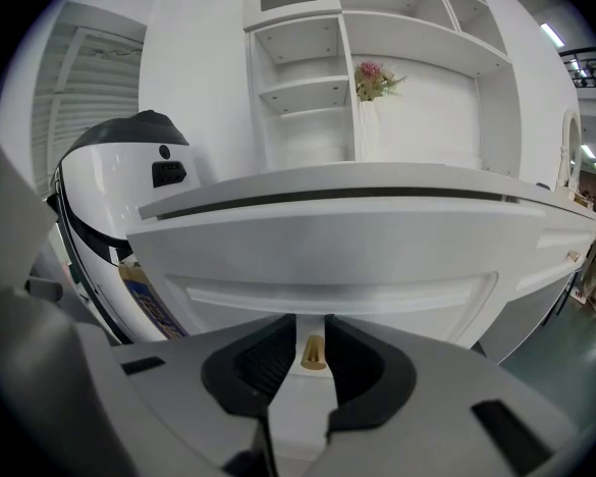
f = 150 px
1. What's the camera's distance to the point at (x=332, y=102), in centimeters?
In this image, the depth of the point at (x=332, y=102) is roughly 44.5 cm.
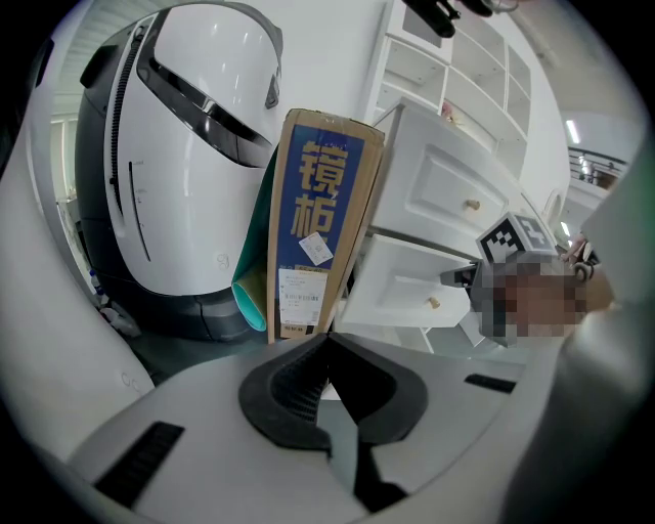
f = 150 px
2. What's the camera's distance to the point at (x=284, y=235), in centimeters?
In this image, the depth of the point at (x=284, y=235) is roughly 26.4 cm.
